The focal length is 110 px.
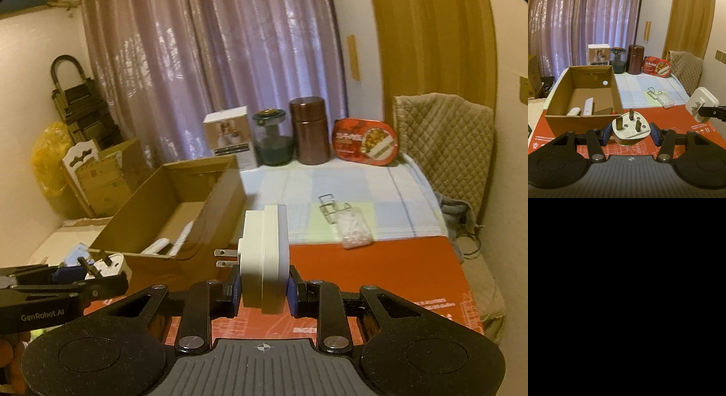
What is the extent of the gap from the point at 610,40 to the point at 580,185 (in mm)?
1639

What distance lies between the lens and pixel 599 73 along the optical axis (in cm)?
54.4

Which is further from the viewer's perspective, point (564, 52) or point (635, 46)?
point (564, 52)

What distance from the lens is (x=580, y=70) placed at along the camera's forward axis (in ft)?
1.685

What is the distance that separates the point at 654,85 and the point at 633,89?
147mm

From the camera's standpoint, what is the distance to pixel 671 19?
66.9cm

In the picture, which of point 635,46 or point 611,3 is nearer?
point 635,46

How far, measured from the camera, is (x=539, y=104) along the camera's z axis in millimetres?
788

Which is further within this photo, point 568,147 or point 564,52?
point 564,52

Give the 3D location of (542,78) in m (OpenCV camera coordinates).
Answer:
(-1.362, -0.324, 1.441)

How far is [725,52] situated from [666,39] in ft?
1.873

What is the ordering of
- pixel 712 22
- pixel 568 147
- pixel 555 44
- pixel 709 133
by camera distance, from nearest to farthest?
1. pixel 568 147
2. pixel 709 133
3. pixel 712 22
4. pixel 555 44

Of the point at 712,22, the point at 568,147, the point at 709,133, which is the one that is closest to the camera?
the point at 568,147

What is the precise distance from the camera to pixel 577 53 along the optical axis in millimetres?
1395

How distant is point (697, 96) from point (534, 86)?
53.60 inches

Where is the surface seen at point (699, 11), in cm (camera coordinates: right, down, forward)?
(62.4, -76.8, 61.9)

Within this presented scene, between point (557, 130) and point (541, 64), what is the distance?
1710mm

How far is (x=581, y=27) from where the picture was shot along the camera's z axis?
1207 millimetres

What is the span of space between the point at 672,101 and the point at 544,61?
1.814m

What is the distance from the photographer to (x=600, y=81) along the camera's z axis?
0.573 metres

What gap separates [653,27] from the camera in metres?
0.931

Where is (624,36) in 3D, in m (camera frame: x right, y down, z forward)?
(-0.043, -0.900, 1.458)

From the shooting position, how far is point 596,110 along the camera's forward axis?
0.467 meters
